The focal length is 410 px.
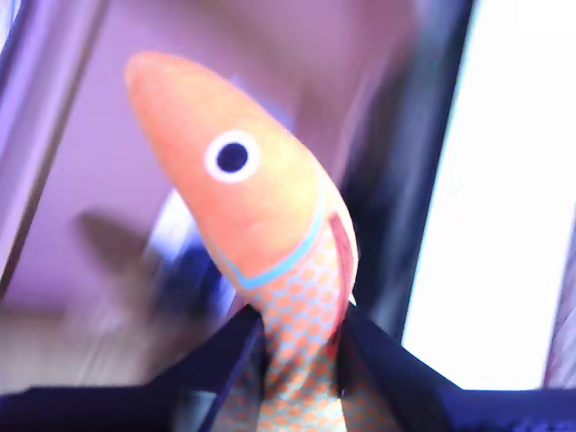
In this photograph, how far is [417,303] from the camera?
1.117ft

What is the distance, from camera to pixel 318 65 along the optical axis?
0.353 metres

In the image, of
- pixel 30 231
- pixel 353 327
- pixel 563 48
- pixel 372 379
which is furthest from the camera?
pixel 563 48

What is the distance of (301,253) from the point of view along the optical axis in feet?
0.346

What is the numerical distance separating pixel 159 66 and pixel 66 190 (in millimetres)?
192

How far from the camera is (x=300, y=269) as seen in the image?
4.19 inches

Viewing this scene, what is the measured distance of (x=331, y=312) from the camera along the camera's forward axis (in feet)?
0.367

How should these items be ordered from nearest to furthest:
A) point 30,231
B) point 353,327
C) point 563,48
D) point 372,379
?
1. point 372,379
2. point 353,327
3. point 30,231
4. point 563,48

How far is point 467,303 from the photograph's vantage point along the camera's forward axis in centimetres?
32.1

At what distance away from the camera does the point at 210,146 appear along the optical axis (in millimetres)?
98

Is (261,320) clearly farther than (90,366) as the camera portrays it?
No

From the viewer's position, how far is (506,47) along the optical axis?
0.343 metres

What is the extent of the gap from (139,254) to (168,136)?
0.692ft

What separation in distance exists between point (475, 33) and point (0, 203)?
1.230ft

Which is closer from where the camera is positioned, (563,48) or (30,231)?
(30,231)

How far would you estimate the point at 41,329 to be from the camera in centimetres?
25.2

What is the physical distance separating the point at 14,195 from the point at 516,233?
0.335 meters

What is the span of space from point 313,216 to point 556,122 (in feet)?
0.976

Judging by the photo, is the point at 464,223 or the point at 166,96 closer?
the point at 166,96

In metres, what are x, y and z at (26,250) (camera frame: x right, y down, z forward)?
(-0.152, 0.020, 0.243)

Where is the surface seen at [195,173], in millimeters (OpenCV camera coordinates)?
(-22, -10, 100)

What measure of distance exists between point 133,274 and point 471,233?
260 mm

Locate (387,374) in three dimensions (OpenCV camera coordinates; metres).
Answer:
(0.020, 0.032, 0.082)
